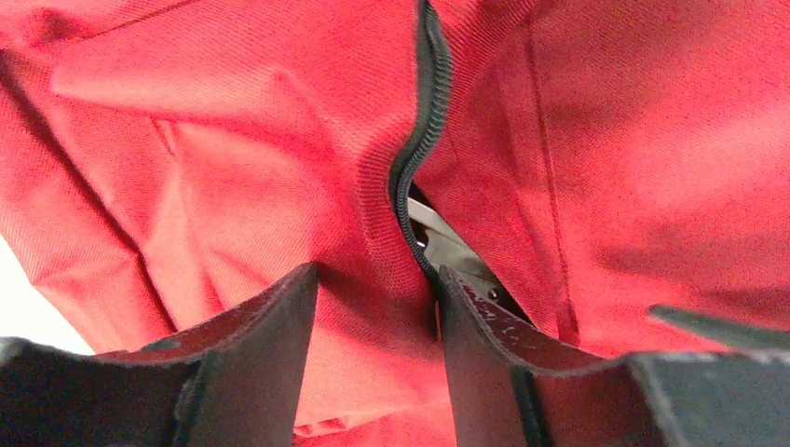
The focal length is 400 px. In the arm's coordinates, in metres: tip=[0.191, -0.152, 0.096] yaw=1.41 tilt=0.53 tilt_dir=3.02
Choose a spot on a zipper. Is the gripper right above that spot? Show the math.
Zipper: at (434, 69)
Spot straight below the gripper: (377, 273)
Gap right in the image ~ 0.017 m
Gap up in the image ~ 0.071 m
Image right, in the arm's axes = (cos(yaw), sin(yaw)) = (cos(1.41), sin(1.41)) = (0.160, 0.987)
Image up, in the arm's axes = (-sin(yaw), cos(yaw)) = (-0.987, 0.160)
Move = gap right * image right + gap up * image up = 0.017 * (0.160, 0.987) + 0.071 * (-0.987, 0.160) = (-0.067, 0.028) m
New position = tip + move = (0.191, -0.152) + (-0.067, 0.028) = (0.124, -0.124) m
Length of the move = sqrt((-0.067)**2 + 0.028**2) = 0.073 m
Lined up (within 0.02 m)? 0.073 >= 0.02, so no
